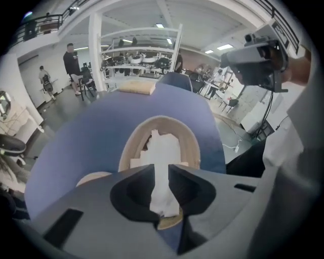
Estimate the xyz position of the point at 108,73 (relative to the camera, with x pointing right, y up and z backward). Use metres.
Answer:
(-1.692, 1.752, -1.842)

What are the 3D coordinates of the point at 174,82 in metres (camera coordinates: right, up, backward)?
(0.162, 0.562, -0.831)

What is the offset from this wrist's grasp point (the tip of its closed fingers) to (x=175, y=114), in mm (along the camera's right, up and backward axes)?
(60, 120, -256)

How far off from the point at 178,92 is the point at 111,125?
537mm

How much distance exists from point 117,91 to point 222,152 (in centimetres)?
67.7

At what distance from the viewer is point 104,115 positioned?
0.293 meters

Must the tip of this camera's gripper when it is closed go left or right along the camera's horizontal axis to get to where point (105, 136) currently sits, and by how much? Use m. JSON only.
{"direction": "left", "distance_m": 0.205}

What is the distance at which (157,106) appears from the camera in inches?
15.45

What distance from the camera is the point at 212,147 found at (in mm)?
266

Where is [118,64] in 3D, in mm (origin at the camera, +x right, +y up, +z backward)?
(-1098, 1641, -1468)

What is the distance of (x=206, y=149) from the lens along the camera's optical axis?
0.258 m

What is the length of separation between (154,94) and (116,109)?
0.257 m

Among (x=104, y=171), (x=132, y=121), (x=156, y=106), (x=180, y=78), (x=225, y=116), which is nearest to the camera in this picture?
(x=104, y=171)

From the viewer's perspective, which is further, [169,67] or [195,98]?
[169,67]

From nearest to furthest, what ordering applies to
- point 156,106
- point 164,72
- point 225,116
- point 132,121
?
point 132,121
point 156,106
point 164,72
point 225,116

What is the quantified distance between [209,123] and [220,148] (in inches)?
5.57

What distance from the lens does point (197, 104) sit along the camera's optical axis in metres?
0.488

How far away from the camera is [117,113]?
315 mm

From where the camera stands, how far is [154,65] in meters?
1.361

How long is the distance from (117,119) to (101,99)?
0.791ft

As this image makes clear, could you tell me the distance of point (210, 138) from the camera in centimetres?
29.9

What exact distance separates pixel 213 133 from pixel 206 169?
190mm

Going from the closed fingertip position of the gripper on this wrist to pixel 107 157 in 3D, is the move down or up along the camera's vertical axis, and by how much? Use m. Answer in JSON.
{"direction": "down", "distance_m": 0.031}

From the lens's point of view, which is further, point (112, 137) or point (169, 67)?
point (169, 67)

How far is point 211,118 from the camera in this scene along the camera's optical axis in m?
0.404

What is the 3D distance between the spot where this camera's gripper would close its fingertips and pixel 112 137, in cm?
21.9

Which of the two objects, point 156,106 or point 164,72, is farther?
point 164,72
